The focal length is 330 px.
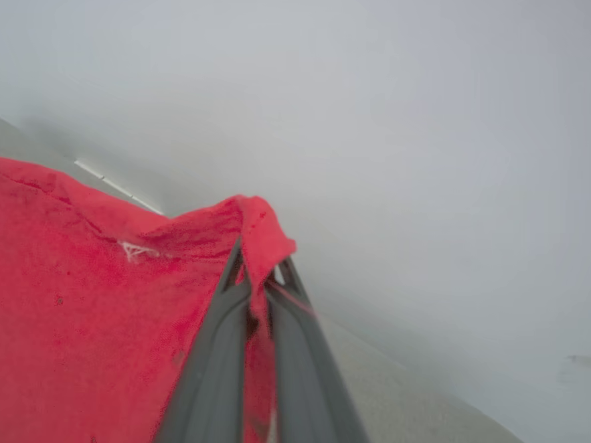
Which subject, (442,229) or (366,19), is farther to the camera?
(442,229)

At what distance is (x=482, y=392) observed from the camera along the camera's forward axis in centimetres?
59.4

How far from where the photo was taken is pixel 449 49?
35.5cm

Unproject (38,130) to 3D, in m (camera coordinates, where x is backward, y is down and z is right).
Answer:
(-0.651, -0.205, -0.570)

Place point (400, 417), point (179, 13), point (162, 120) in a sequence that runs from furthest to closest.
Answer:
point (162, 120) > point (179, 13) > point (400, 417)

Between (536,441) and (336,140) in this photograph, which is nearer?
(336,140)

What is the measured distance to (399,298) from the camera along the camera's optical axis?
1.808ft

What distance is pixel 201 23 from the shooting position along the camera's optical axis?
0.421 meters

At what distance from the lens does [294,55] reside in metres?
0.405

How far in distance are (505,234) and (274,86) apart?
35.1 centimetres

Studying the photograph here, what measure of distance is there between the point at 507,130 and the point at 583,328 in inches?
11.93

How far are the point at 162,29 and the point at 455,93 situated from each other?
0.390m

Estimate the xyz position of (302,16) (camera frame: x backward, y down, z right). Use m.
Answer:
(-0.380, -0.239, 0.008)

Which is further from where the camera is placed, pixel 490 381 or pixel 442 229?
pixel 490 381

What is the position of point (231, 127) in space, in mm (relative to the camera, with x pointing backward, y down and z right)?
(-487, -143, -98)

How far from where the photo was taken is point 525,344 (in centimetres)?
51.3

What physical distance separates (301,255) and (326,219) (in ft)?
0.309

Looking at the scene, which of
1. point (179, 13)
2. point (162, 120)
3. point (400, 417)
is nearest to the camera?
point (400, 417)

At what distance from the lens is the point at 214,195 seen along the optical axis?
570 mm

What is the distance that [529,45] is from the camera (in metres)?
0.333

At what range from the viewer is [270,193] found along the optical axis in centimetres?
52.5

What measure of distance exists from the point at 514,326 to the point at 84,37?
2.633 ft

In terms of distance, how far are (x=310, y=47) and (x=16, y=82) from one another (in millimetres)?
635
